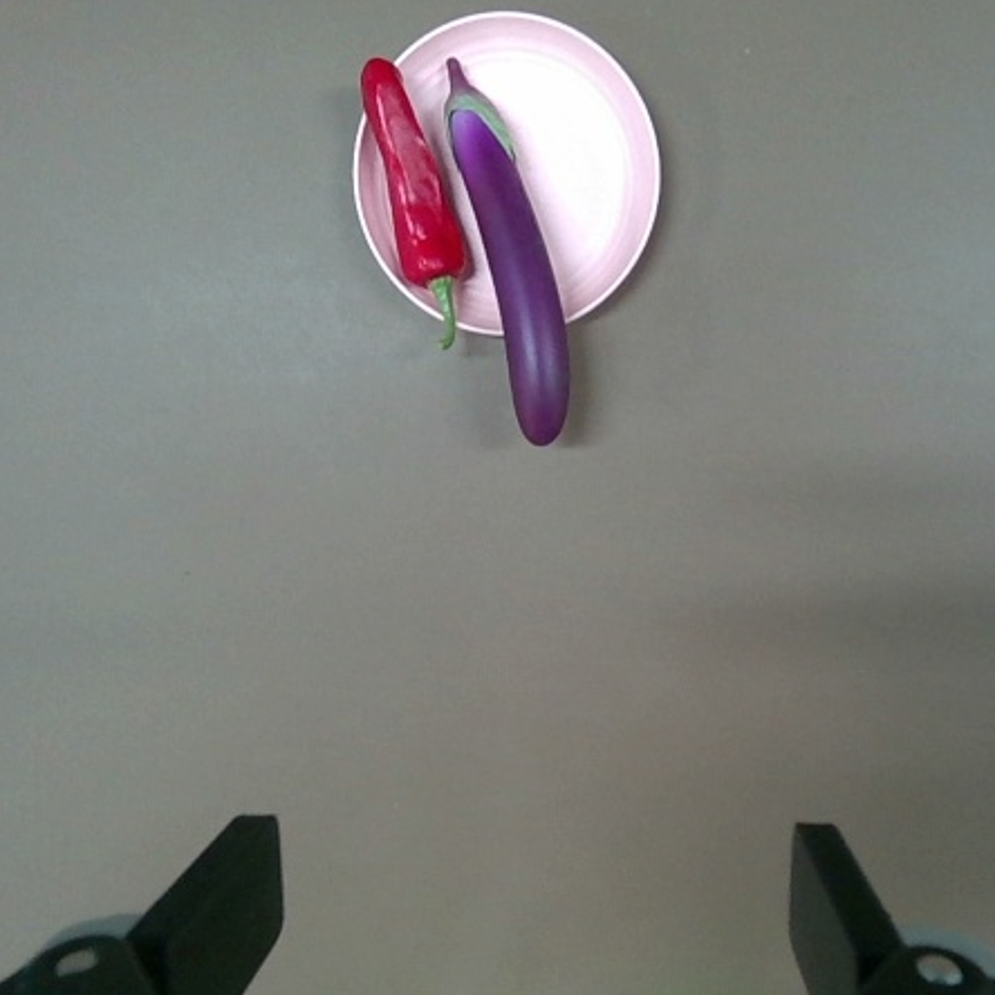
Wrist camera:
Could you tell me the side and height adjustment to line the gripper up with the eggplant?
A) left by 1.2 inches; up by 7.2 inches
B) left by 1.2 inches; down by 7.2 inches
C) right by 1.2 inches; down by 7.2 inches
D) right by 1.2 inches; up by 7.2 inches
A
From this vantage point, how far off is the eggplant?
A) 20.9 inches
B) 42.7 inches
A
